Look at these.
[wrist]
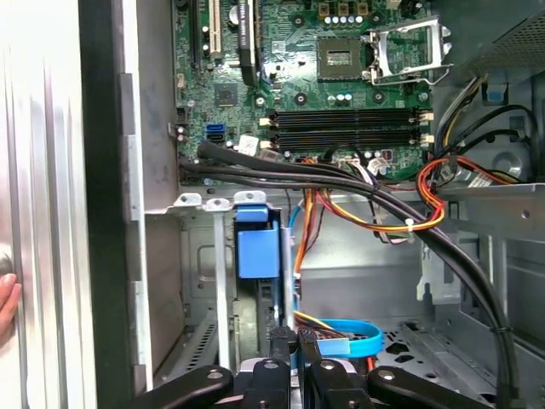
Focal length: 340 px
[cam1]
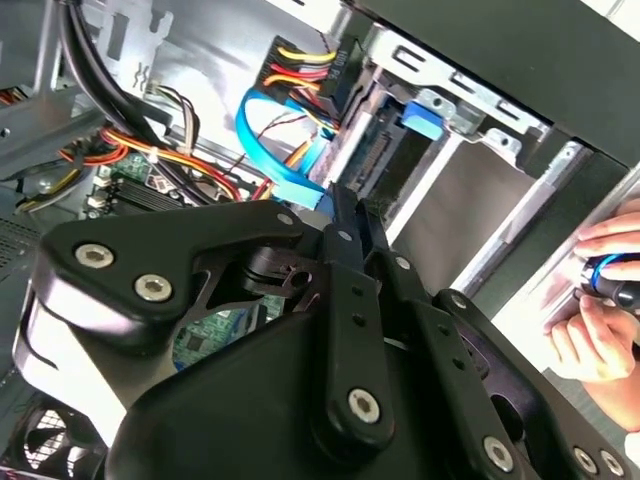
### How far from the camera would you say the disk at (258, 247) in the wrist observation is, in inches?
7.3

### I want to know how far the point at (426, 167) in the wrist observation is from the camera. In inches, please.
11.6

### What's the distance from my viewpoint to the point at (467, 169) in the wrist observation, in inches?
11.6

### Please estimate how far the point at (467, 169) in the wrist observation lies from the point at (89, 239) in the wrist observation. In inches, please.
11.7

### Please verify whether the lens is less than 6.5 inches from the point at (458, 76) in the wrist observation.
No

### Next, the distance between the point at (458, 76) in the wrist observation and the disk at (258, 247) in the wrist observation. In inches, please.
10.3

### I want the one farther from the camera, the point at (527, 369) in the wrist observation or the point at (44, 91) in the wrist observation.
point at (44, 91) in the wrist observation

